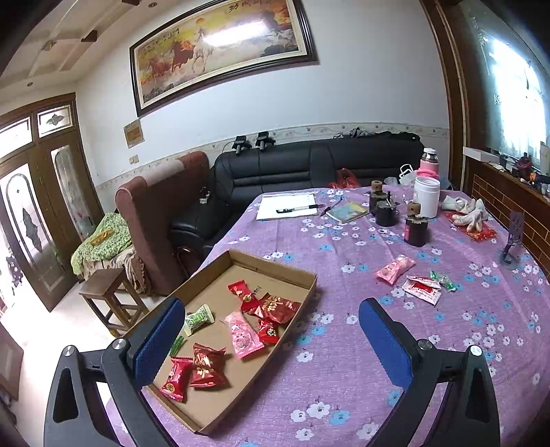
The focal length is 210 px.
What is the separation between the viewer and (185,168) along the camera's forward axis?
5.006 feet

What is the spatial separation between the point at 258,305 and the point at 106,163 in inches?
122.37

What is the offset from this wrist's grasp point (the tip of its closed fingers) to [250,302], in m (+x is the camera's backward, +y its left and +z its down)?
(-0.208, 0.035, 0.074)

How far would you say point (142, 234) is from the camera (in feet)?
3.879

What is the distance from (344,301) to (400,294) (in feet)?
0.348

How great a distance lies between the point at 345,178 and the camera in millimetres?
1236

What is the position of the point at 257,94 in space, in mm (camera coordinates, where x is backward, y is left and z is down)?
(-1508, 122, -1224)

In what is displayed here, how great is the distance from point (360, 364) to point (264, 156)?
1.565 metres

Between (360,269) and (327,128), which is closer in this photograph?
(360,269)

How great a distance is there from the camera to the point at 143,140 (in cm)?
188.6

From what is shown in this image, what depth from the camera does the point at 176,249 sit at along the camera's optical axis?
1433mm

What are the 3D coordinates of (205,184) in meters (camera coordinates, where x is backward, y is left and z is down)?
(-1.785, 0.595, -0.476)

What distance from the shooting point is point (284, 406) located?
0.195 meters

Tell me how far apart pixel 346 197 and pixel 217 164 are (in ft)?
4.320

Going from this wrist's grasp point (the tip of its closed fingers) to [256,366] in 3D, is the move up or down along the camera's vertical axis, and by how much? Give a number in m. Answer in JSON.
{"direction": "down", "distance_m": 0.141}

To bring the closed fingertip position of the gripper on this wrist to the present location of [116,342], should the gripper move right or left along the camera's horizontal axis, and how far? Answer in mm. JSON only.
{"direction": "left", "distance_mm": 64}

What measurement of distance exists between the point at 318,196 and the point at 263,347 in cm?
59.3

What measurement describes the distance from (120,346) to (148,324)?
0.061 ft

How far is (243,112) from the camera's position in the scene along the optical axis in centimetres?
160.7

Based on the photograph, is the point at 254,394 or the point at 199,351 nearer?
the point at 254,394

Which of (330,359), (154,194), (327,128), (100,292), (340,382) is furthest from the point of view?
(327,128)

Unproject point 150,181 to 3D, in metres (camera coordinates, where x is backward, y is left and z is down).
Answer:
(-1.188, 0.795, -0.369)

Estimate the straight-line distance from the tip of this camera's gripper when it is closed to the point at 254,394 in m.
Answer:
0.187

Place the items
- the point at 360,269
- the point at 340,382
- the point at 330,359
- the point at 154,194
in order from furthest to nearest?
the point at 154,194
the point at 360,269
the point at 330,359
the point at 340,382

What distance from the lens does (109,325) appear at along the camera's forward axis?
1.098 m

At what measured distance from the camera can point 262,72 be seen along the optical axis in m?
1.393

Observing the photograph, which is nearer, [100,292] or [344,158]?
[100,292]
